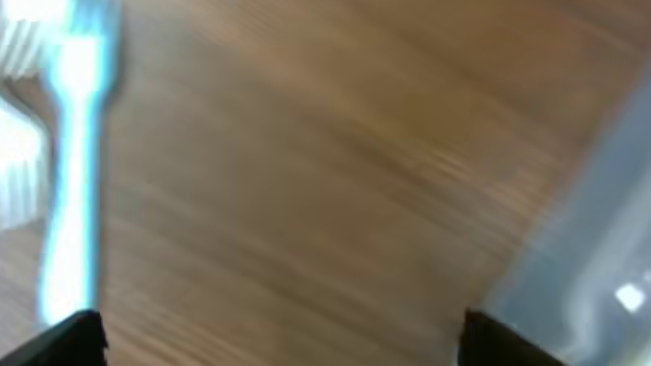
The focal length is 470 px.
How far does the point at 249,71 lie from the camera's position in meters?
0.214

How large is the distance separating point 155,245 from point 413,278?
0.406 feet

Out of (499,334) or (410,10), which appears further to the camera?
(410,10)

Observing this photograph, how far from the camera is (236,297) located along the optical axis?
22.3 cm

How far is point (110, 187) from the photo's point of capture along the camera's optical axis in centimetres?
21.1

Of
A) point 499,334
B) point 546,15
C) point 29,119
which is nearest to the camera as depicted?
point 499,334

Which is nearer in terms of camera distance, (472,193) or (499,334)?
(499,334)

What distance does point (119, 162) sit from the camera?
0.211 metres

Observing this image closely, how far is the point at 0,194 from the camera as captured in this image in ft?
0.674

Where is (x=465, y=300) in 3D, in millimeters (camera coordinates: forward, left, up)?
(236, -67, -57)

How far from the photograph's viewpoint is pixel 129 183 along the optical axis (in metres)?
0.212

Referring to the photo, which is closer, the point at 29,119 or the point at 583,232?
the point at 29,119

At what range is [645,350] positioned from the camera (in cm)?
24.9

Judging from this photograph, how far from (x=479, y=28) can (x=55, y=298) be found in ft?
0.779

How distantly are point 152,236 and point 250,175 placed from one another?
0.179ft

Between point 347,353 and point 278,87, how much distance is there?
0.433ft

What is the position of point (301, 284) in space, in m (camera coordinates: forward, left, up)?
(0.226, 0.012, -0.048)

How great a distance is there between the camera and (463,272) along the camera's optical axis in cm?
23.5

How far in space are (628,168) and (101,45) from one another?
0.258 meters

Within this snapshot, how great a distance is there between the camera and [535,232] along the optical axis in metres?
0.237

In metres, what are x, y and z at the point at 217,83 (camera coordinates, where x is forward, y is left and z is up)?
(0.213, 0.050, 0.046)

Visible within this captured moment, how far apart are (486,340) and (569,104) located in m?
0.183

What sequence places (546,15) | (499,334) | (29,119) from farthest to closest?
(546,15) > (29,119) > (499,334)
